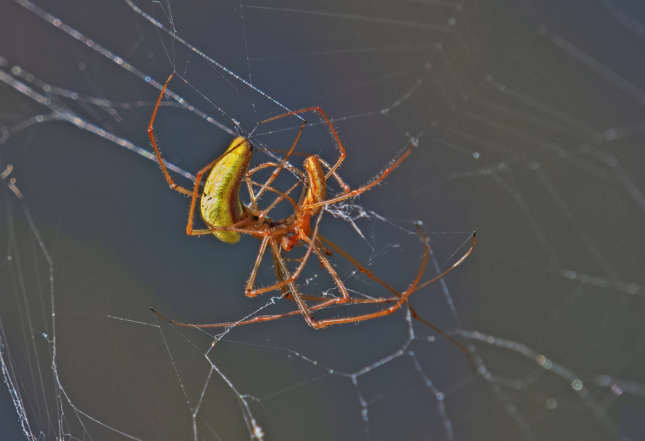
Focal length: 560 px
the mating spider pair seen at (x=290, y=228) overall length:
3.2 cm
depth reading for the mating spider pair seen at (x=290, y=228):
4.7 cm
true width of the mating spider pair seen at (x=290, y=228):
1.9 cm
